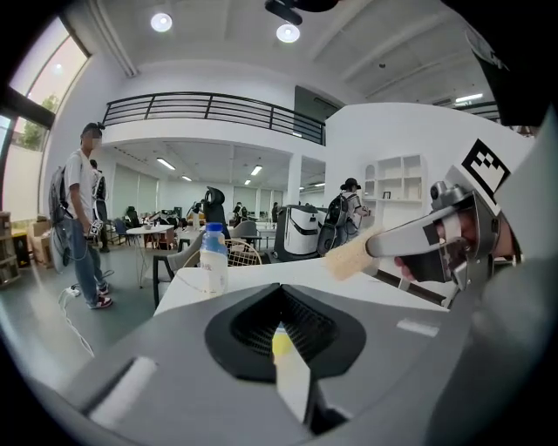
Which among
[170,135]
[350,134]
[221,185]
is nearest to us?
[170,135]

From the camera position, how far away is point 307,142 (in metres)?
3.033

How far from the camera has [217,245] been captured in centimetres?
28.3

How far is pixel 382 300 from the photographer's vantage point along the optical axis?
0.293 m

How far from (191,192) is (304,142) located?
15.810 feet

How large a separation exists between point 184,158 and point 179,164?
54.0 centimetres

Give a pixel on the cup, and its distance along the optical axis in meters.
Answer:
(214,260), 0.276 meters

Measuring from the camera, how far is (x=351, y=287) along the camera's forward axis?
387 millimetres

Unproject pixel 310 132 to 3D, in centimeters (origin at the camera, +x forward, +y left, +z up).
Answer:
(324.1, -92.3, 246.7)

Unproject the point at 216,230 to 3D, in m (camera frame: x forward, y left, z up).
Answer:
(0.286, 0.141, -0.023)

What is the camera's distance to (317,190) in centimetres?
508.1

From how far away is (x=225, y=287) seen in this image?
0.300 meters

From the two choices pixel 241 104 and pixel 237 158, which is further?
pixel 237 158

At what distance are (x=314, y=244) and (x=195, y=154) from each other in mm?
4091

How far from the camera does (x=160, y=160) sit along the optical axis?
9.494 feet

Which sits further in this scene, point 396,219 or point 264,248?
point 264,248

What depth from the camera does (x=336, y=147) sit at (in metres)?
2.814

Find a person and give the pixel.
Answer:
(79, 201)

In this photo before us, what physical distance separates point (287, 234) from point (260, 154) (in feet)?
8.481
